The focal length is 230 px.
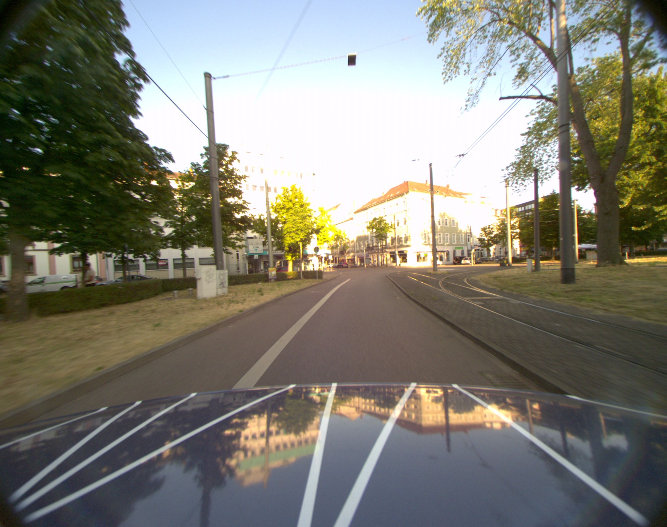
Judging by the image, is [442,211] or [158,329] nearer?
[158,329]

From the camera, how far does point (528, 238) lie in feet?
132

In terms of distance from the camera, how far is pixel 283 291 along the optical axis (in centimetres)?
1302

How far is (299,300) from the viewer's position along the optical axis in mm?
10722

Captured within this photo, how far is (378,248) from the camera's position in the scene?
212 feet

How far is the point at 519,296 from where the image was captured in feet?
29.5

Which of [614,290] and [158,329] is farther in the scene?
[614,290]

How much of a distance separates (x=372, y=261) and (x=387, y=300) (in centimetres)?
5766

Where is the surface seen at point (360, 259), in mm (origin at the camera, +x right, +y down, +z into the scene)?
(8256, -2142, 74274)

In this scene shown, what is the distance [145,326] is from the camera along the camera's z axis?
6049 millimetres

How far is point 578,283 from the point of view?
29.4 ft

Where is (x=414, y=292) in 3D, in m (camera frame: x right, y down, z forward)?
(4.02, 1.30, 11.75)

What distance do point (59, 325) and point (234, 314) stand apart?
4499 millimetres

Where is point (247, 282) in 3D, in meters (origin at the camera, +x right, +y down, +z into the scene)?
(-6.74, 1.24, 18.05)

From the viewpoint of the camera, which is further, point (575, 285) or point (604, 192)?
point (604, 192)

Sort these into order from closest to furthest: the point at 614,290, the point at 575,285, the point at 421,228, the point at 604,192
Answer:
1. the point at 614,290
2. the point at 575,285
3. the point at 604,192
4. the point at 421,228

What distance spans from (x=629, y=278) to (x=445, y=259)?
2064 inches

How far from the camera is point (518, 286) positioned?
10445mm

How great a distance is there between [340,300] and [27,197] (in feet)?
31.9

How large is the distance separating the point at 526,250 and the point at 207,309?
190 feet

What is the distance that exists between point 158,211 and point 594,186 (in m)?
19.4

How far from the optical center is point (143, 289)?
10.6m

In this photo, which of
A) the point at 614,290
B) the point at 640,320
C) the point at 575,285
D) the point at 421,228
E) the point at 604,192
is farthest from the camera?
the point at 421,228
